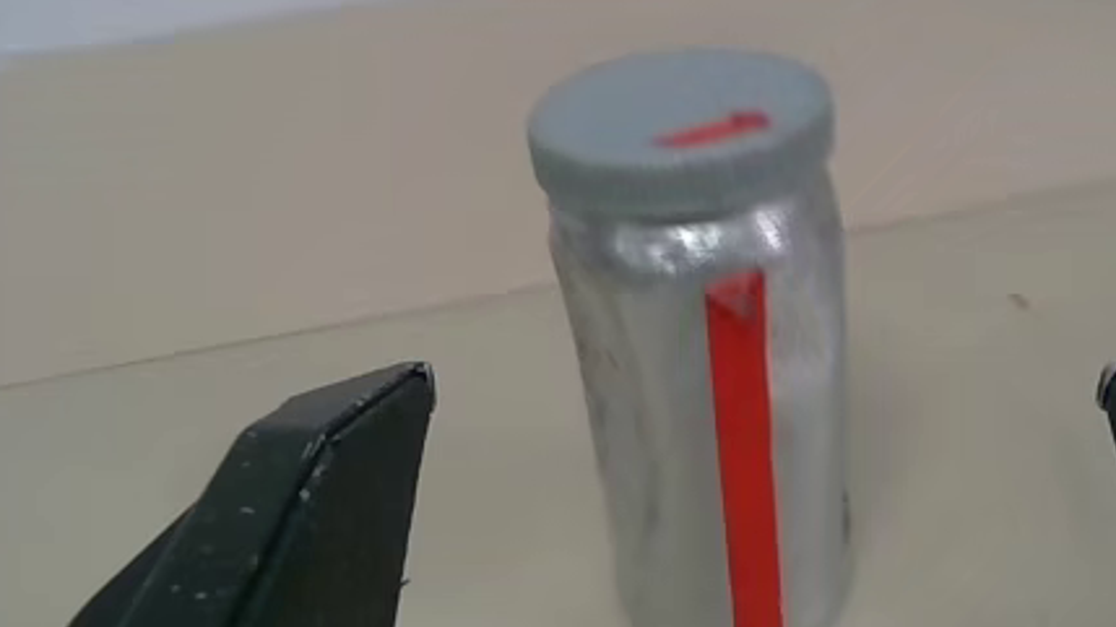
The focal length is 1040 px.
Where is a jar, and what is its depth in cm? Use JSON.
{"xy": [711, 417], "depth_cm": 17.7}
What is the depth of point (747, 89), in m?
0.174
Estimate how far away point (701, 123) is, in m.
0.167
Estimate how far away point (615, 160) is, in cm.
16.0
